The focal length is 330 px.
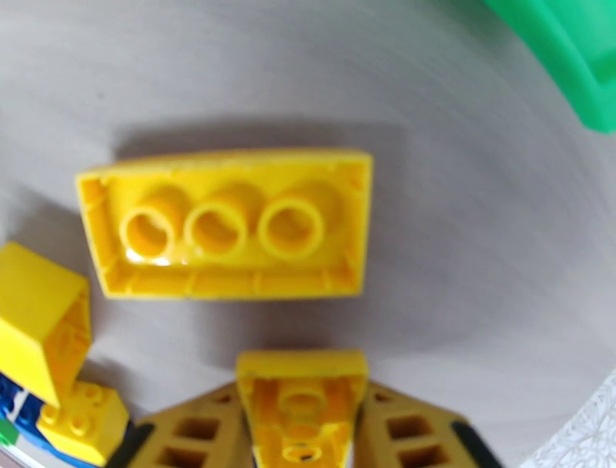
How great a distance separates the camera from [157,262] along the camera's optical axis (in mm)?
74

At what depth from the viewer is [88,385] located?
0.313ft

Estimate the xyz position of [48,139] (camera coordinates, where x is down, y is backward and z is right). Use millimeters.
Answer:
(-26, -62, -71)

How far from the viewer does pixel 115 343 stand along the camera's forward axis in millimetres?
92

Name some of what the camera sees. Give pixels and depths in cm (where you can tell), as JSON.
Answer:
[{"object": "green bin", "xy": [574, 62]}, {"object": "small yellow brick", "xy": [302, 400], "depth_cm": 7.8}]

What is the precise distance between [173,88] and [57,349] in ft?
0.246

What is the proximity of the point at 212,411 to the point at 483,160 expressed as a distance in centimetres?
9.6

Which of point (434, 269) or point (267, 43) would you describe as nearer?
point (267, 43)

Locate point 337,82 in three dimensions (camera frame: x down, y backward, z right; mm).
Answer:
(-34, -66, 7)

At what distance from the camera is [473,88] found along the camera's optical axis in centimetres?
6.7

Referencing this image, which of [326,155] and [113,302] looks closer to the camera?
[326,155]

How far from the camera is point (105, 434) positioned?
84 millimetres

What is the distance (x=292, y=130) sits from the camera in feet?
0.228

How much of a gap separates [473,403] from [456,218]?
106mm

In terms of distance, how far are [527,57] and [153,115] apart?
0.333ft

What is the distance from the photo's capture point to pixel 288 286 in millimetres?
72

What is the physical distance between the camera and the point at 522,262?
91 millimetres
